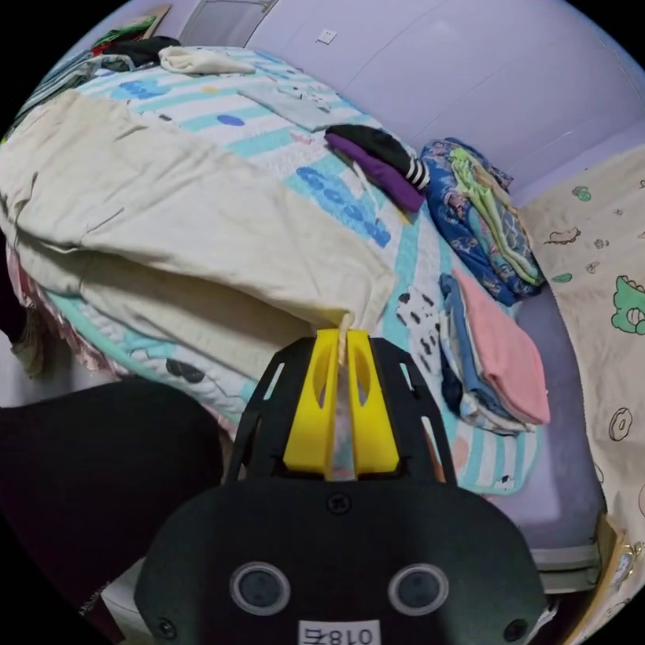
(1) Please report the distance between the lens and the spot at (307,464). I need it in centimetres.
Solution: 5.8
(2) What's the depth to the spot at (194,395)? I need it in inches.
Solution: 8.0
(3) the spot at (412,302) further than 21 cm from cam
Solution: yep
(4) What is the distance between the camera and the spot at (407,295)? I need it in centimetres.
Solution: 43.1
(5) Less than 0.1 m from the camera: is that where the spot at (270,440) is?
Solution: yep
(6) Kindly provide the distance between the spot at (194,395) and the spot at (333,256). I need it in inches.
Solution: 9.7
